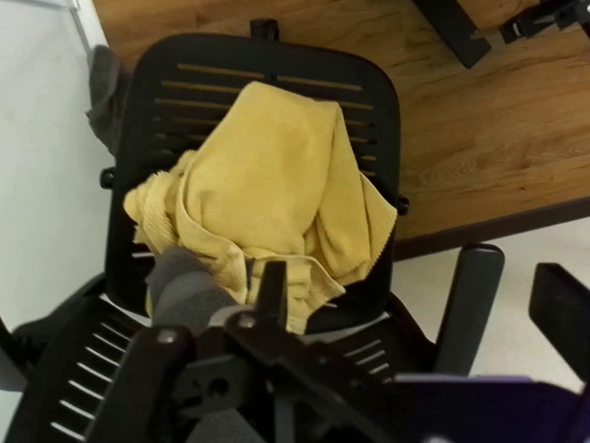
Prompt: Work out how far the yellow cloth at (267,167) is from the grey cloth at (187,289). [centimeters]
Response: That's roughly 19.9 centimeters.

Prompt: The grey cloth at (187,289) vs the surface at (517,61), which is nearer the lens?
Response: That would be the grey cloth at (187,289).

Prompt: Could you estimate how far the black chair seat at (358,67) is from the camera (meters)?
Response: 0.667 meters, roughly.

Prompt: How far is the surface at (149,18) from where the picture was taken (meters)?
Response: Roughly 1.127 meters.

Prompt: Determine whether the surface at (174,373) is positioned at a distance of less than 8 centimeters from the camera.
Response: nope

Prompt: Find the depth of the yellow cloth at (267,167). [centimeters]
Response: Its depth is about 64.0 centimeters.

